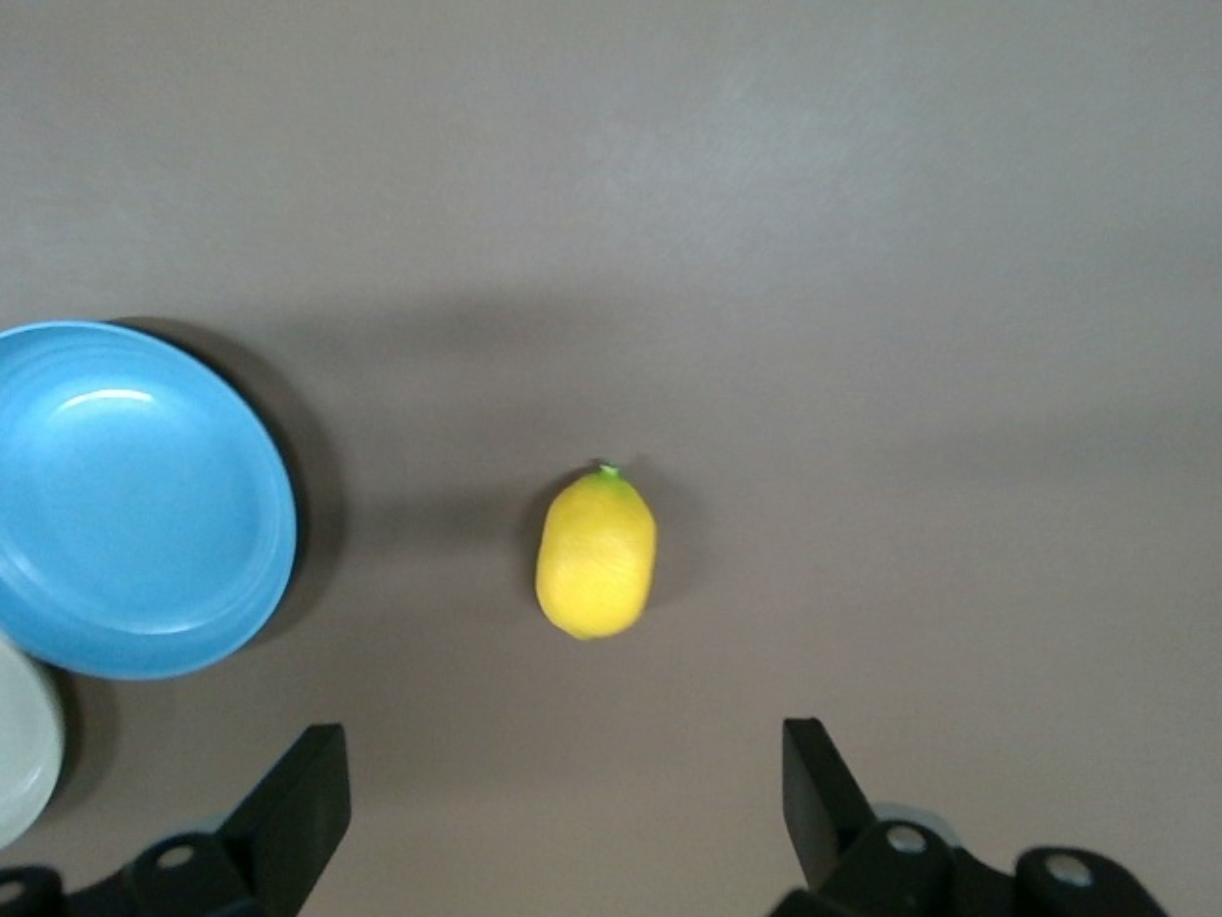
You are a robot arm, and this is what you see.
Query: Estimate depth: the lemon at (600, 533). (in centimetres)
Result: 35.4
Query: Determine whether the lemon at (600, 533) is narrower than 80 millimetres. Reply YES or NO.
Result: YES.
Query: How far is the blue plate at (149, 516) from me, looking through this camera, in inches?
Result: 15.8
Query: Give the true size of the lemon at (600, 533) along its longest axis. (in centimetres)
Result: 8.8
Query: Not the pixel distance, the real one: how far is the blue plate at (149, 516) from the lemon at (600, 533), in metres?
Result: 0.253
